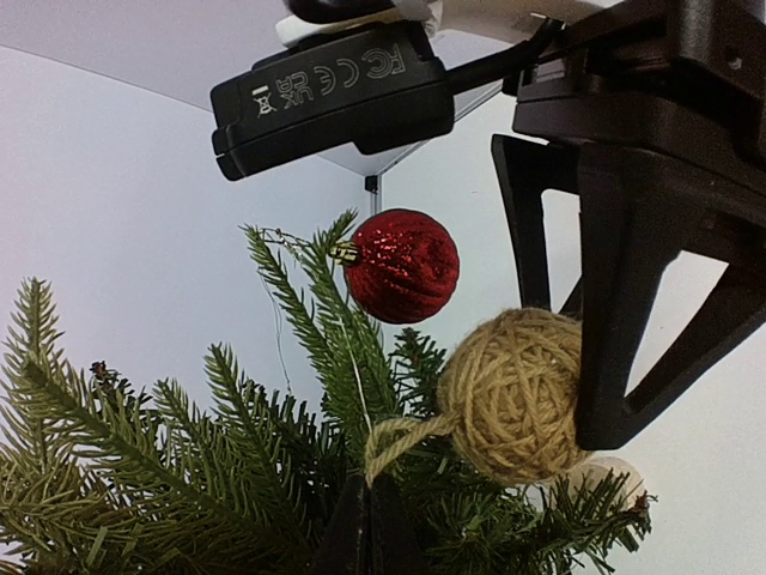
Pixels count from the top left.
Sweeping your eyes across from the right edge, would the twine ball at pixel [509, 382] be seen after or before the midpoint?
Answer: before
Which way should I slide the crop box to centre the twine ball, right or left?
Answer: right
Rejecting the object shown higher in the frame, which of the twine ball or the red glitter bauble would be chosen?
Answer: the twine ball
